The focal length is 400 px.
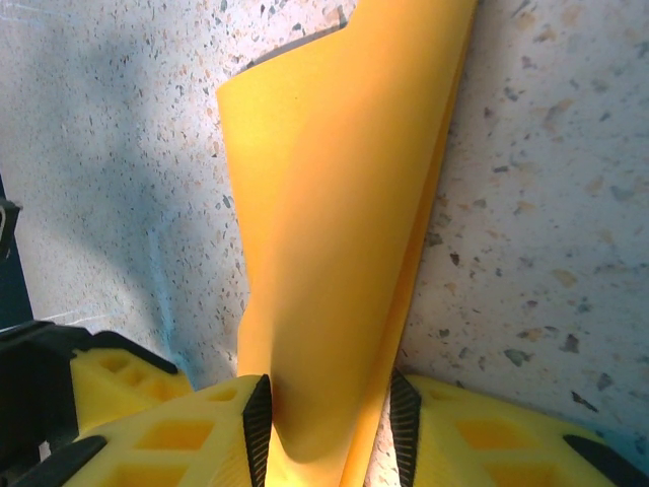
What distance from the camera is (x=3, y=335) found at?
0.158 meters

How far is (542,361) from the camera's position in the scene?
2.76 inches

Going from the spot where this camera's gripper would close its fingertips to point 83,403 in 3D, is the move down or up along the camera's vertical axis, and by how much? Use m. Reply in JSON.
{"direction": "down", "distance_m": 0.024}

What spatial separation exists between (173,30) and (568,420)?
6.18 inches

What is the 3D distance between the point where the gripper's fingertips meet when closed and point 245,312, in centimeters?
4.5

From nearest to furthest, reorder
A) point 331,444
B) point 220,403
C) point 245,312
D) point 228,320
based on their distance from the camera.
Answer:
point 220,403, point 331,444, point 245,312, point 228,320

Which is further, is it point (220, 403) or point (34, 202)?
point (34, 202)

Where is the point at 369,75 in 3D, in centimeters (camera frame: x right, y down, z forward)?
(0.8, -3.0, 6.9)

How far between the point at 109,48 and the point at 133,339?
6.19 inches

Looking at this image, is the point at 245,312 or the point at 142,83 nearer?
the point at 245,312

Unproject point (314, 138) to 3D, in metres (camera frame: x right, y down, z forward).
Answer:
(-0.002, -0.022, 0.080)

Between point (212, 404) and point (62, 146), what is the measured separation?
267mm

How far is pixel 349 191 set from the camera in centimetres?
7.5

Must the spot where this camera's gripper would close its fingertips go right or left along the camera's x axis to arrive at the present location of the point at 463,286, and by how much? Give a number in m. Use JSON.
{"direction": "right", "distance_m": 0.026}

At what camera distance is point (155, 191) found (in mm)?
172

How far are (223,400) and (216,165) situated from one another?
3.24 inches

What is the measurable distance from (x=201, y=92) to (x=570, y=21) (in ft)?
0.355

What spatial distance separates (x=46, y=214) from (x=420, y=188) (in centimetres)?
38.2

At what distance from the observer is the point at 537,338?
7.0 cm

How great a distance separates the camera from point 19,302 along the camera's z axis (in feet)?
1.919

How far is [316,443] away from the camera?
98 millimetres

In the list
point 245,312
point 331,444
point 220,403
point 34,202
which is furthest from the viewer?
point 34,202

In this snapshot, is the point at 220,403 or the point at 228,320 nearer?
the point at 220,403

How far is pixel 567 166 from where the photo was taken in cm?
6.2

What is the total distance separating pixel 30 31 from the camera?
267 millimetres

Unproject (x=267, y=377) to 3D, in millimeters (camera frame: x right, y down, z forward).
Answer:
(-13, 29, 89)

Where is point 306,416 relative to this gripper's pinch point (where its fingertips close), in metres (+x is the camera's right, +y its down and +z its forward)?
(-0.006, 0.006, 0.002)
